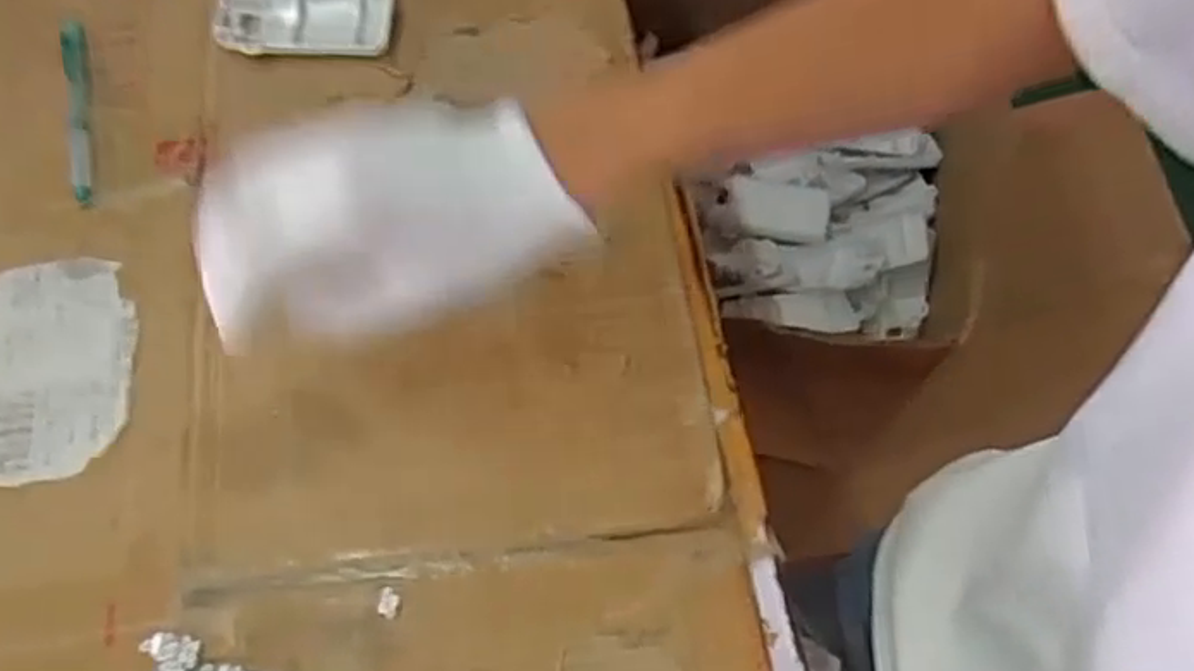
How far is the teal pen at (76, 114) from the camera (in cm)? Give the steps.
Opposite edges: (72, 22), (86, 207)
Physical size parallel to the image plane ≈ 10.1 cm
Size in pixels = √((86 - 72)² + (207 - 22)²) = 186 px
Focal length ≈ 1020 px
Distance = focal length × physical size / size in pixels = 1020 × 10.1 / 186 = 55.4 cm
